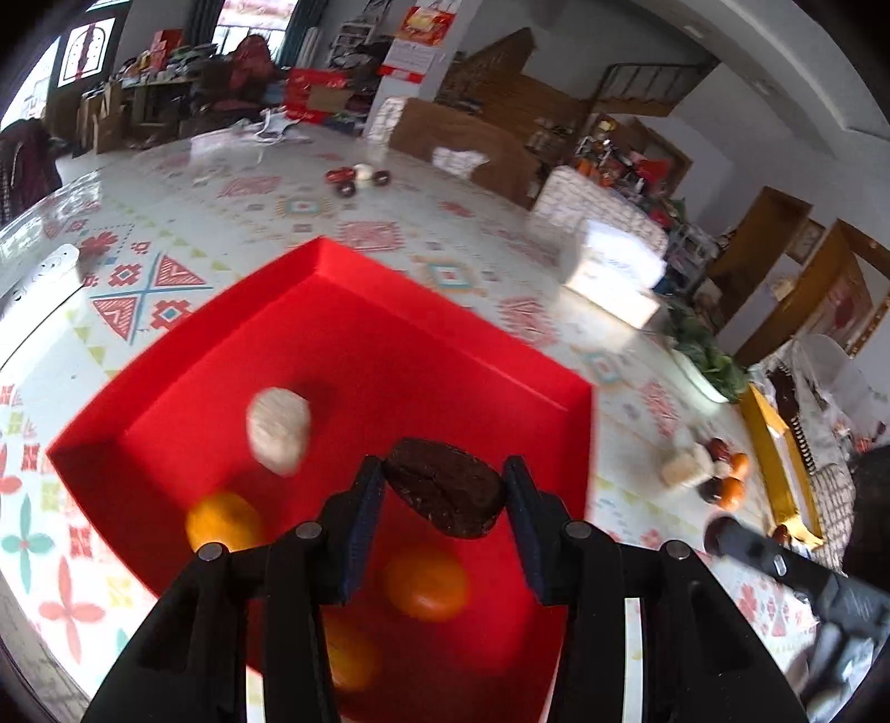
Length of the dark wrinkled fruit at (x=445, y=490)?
About 4.2 centimetres, I think.
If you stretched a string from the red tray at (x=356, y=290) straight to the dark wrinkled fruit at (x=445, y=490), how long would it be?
Roughly 18.8 centimetres.
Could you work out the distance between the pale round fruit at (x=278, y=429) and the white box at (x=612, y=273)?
About 42.1 centimetres, straight-line.
